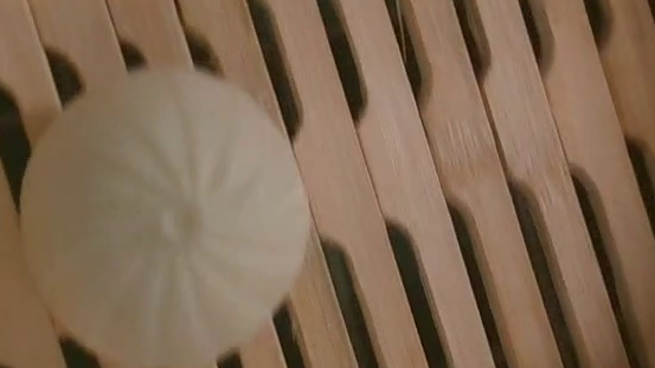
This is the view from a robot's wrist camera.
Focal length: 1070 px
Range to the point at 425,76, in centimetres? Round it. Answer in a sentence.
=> The point at 425,76 sits 23 cm from the camera.
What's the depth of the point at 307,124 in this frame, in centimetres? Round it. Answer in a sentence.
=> The camera is separated from the point at 307,124 by 22 cm.
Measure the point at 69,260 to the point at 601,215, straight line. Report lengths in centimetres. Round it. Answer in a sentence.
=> The point at 69,260 and the point at 601,215 are 11 cm apart.
